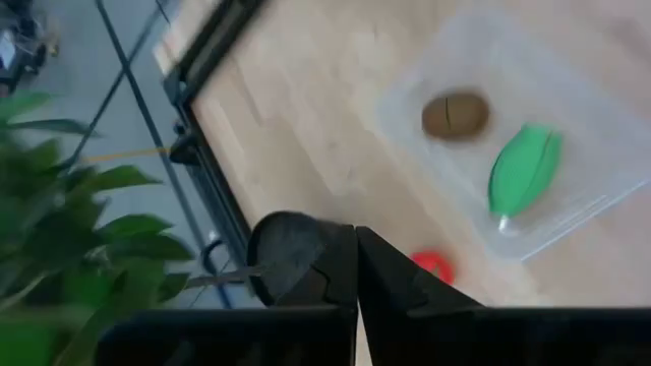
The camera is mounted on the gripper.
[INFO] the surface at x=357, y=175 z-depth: 43 cm
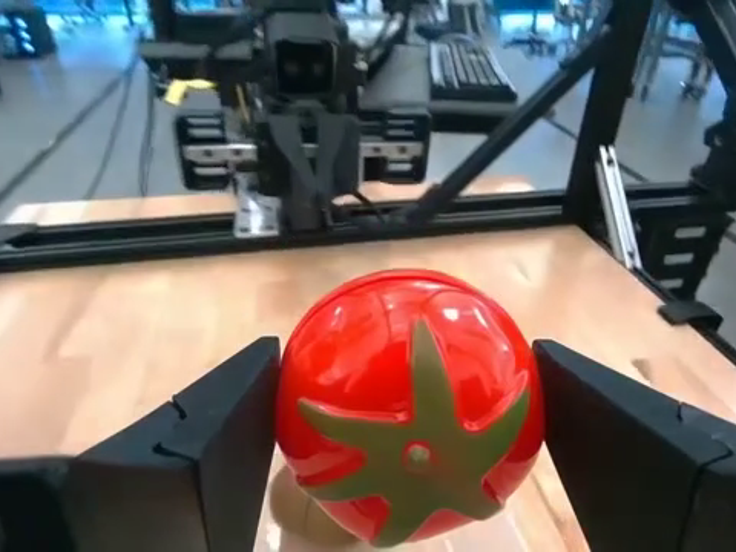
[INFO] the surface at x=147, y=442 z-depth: 6 cm
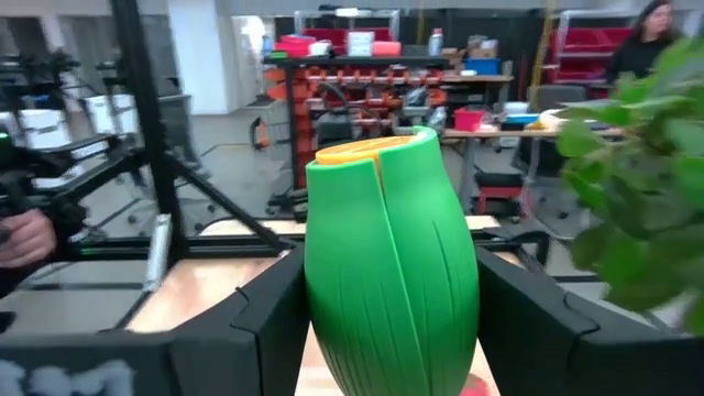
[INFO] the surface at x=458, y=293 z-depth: 8 cm
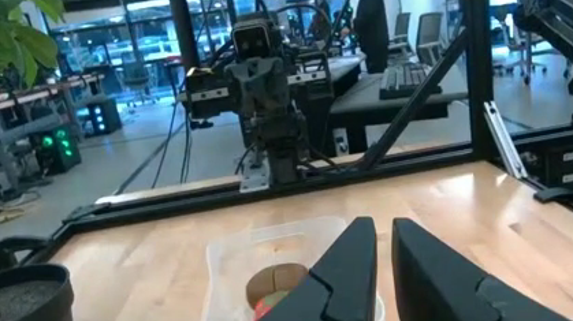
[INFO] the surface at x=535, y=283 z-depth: 41 cm
